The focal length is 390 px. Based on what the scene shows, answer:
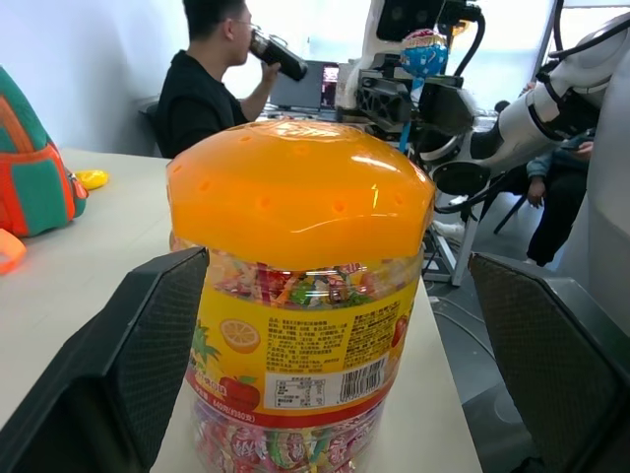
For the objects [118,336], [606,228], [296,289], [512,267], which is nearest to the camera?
[118,336]

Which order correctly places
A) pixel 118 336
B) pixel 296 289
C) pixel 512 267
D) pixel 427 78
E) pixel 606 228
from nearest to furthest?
pixel 118 336 < pixel 512 267 < pixel 296 289 < pixel 427 78 < pixel 606 228

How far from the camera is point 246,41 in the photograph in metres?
1.003

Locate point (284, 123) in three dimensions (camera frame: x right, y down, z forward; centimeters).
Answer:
(-1.4, -5.4, 18.5)

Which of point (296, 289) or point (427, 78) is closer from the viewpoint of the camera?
point (296, 289)

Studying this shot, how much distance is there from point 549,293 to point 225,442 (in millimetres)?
172

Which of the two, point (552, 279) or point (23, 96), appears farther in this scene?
point (23, 96)

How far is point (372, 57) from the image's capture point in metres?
0.288

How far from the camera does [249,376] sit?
0.158m

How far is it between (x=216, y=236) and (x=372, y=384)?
0.097 metres

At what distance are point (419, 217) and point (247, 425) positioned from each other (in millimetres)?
118

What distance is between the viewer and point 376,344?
0.162m

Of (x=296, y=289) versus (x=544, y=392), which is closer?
(x=544, y=392)

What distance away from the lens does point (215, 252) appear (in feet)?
0.483

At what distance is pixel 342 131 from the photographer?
17.8 cm

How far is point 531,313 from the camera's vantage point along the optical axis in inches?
2.94

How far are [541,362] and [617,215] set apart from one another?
0.304m

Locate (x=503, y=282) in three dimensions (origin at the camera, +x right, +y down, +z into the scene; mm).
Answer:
(42, 10, 86)

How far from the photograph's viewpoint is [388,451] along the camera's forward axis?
24.5 cm

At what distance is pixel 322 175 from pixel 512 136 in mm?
348

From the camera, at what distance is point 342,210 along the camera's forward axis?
0.456 feet

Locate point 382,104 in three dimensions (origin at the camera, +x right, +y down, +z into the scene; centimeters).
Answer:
(4.2, -8.0, 23.6)

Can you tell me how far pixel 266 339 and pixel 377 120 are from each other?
0.529 feet
